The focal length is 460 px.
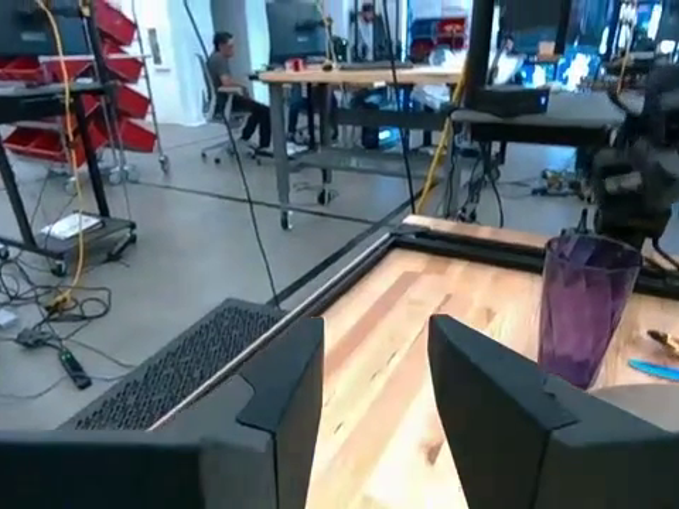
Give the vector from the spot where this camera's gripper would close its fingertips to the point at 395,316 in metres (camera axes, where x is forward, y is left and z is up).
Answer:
(0.553, -0.071, -0.069)

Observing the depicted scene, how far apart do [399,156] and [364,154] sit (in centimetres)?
26.7

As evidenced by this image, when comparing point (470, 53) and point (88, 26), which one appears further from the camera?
point (88, 26)

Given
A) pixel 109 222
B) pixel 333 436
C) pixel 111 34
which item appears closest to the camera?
pixel 333 436

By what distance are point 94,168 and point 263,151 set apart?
6.738ft

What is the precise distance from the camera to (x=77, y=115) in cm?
275.0

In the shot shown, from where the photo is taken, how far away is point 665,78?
53.2 cm

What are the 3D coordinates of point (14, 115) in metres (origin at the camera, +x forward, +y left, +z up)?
(2.377, 1.704, 0.731)

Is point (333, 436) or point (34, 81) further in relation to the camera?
point (34, 81)

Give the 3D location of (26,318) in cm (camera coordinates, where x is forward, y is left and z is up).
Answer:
(222.9, 154.7, -31.8)

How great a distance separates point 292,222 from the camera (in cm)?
330.8

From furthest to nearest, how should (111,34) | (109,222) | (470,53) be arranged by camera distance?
(111,34), (109,222), (470,53)

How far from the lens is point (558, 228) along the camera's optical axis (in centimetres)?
309.7

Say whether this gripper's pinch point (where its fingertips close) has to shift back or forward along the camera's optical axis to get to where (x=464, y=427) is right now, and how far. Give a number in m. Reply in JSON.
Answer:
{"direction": "back", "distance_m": 0.025}

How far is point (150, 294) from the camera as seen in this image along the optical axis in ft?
7.95

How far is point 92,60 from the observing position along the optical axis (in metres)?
2.64

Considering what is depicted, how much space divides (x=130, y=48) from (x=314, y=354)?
4903 mm

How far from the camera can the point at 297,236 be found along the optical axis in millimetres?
3087

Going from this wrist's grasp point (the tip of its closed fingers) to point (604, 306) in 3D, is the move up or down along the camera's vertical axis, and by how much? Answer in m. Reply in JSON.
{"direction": "down", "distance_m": 0.032}

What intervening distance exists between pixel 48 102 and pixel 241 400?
9.795 ft

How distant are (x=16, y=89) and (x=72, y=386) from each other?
1.67 m

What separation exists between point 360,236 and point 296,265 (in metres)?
0.56

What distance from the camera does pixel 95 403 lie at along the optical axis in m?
0.82

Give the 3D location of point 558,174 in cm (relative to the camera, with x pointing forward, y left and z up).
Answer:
(390.2, -186.3, 68.2)

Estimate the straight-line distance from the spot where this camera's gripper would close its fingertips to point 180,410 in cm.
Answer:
43.4

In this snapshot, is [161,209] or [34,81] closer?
[34,81]

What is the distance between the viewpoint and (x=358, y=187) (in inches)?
158.12
